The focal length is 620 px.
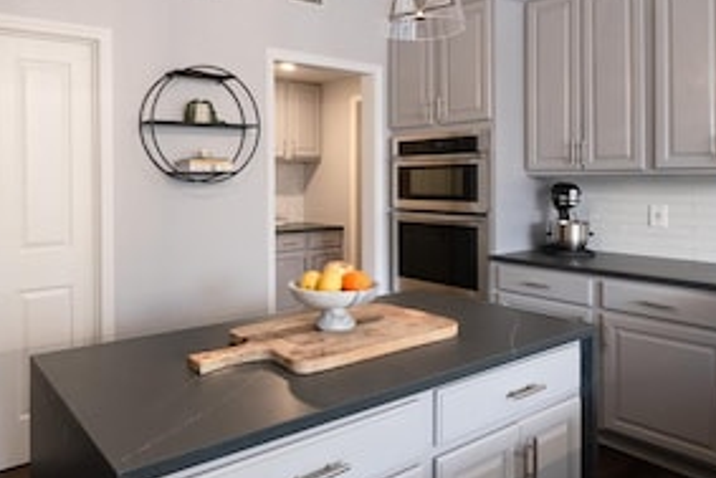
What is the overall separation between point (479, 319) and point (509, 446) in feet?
1.36

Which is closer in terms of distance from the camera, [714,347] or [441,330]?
[441,330]

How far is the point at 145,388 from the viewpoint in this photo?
132 cm

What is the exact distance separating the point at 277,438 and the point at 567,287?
2.37 metres

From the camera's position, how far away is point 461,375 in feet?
4.94

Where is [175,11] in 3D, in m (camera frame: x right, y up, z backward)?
(-0.95, 1.18, -3.03)

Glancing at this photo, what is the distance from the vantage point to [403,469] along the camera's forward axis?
1419mm

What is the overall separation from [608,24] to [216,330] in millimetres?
2620

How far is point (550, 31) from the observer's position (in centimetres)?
349

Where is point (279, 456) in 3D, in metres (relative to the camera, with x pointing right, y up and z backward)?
(-0.16, -0.40, -1.19)

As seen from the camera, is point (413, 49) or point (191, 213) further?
point (413, 49)

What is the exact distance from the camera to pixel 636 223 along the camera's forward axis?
141 inches

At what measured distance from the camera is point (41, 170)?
2716 millimetres

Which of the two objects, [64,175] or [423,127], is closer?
[64,175]

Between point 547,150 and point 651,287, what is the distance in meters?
0.98

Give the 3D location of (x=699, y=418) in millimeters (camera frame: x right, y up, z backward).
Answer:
(1412, -741, -2809)

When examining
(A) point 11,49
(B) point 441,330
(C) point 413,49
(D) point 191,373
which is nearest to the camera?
(D) point 191,373

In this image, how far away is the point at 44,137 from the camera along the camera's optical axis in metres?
2.71

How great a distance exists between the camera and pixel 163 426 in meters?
1.13

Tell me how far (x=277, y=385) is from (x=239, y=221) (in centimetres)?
209

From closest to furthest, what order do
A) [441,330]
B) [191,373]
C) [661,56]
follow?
1. [191,373]
2. [441,330]
3. [661,56]

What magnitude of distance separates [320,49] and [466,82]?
35.2 inches

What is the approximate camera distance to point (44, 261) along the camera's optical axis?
2752 millimetres
